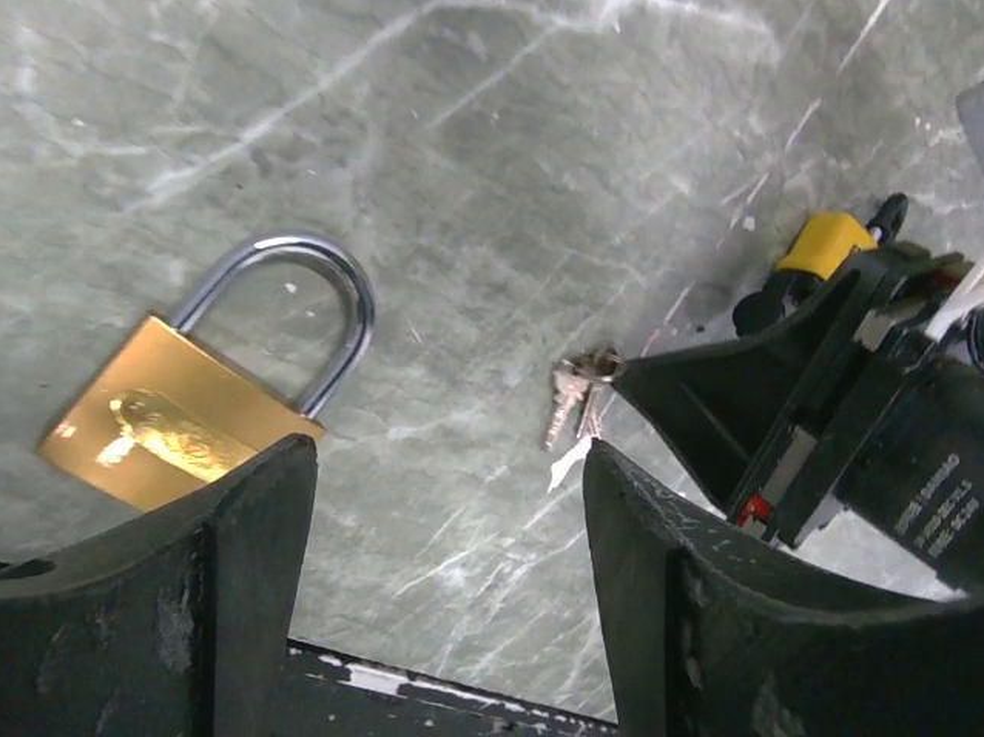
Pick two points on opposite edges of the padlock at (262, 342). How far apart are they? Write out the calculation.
Real span ≈ 9.9 cm
Edges: (125, 502), (342, 250)
Span in the image = sqrt((342 - 125)^2 + (502 - 250)^2) = 333 px
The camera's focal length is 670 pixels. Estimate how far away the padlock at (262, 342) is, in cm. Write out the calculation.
Distance from the camera = focal length * real span / span in the image = 670 * 9.9 / 333 = 19.9 cm
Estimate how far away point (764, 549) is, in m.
0.087
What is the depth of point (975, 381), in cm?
18.5
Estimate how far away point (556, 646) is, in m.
0.344
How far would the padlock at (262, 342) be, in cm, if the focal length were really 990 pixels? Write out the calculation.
Distance from the camera = focal length * real span / span in the image = 990 * 9.9 / 333 = 29.4 cm
